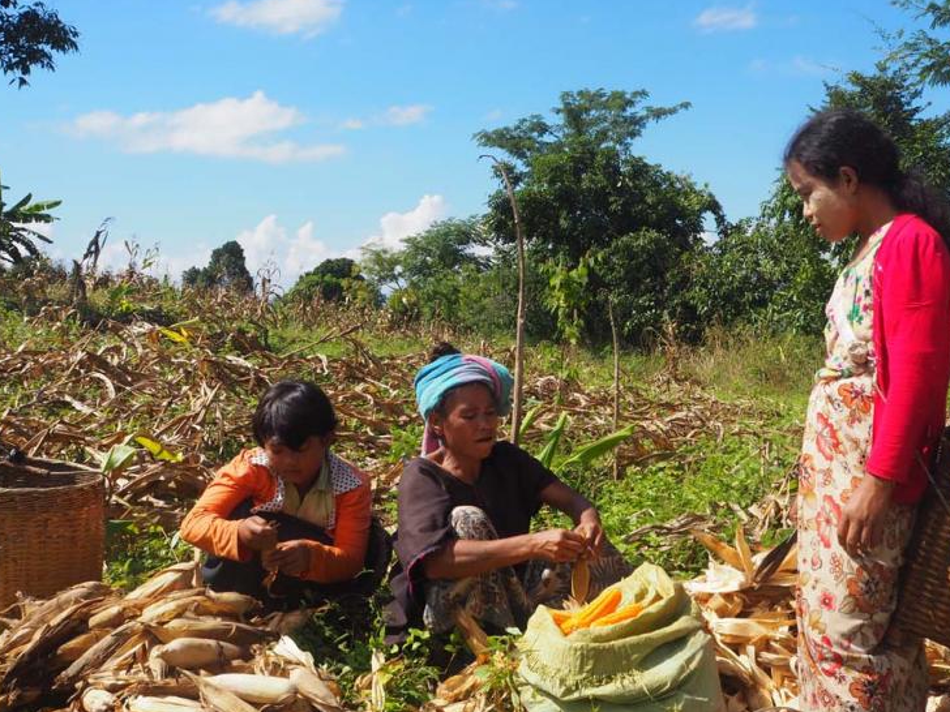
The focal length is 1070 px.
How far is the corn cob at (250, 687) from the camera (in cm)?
267.2
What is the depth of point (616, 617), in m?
2.61
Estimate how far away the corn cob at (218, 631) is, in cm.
306.4
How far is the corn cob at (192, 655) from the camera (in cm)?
294.5
